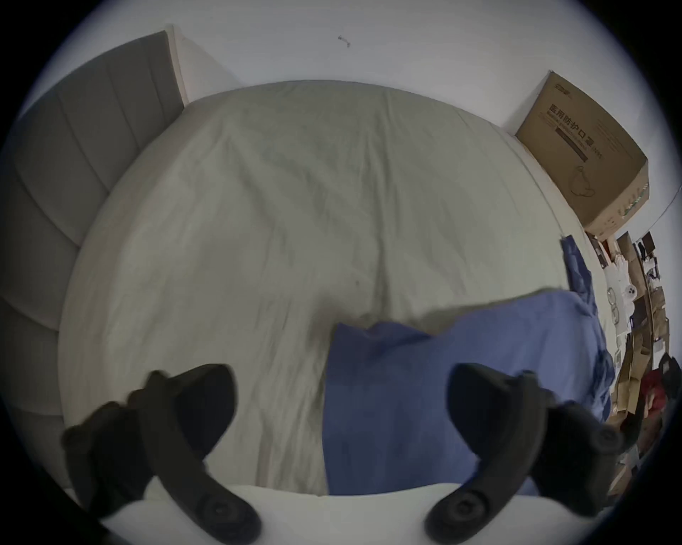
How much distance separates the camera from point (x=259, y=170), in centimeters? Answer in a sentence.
Point (x=259, y=170) appears at a camera distance of 23.8 cm.

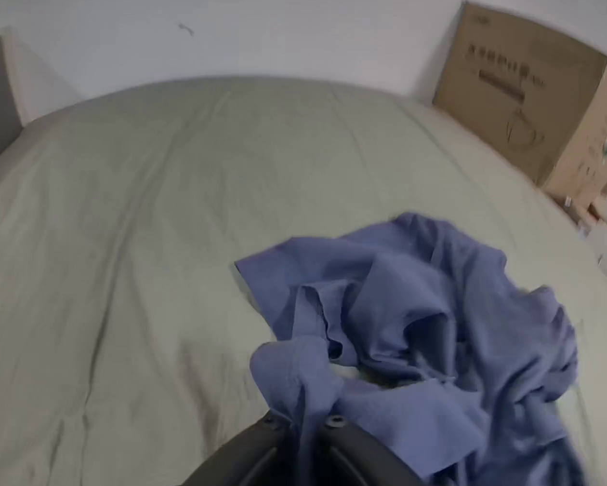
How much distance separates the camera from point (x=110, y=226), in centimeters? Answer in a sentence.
Point (x=110, y=226) appears at a camera distance of 23.2 cm.

